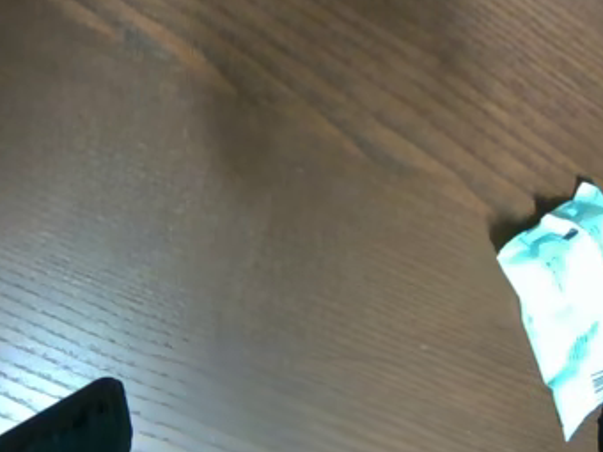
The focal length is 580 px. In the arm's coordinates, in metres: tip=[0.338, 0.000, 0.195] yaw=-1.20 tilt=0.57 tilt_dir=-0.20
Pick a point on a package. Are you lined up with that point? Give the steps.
Package: at (566, 261)
Going straight down, the gripper lands at: (223, 281)
Error right in the picture ≈ 0.182 m
Error up in the picture ≈ 0.009 m
Picture right, in the arm's axes = (cos(yaw), sin(yaw)) = (cos(-1.20), sin(-1.20)) = (0.362, -0.932)
Picture up, in the arm's axes = (-sin(yaw), cos(yaw)) = (0.932, 0.362)
Move = error right × picture right + error up × picture up = 0.182 × (0.362, -0.932) + 0.009 × (0.932, 0.362) = (0.074, -0.166) m
New position = tip + move = (0.338, 0.000) + (0.074, -0.166) = (0.412, -0.166) m
Length of the move = √(0.074² + (-0.166)²) = 0.182 m
Lined up (within 0.02 m)? 0.182 ≥ 0.02, so no
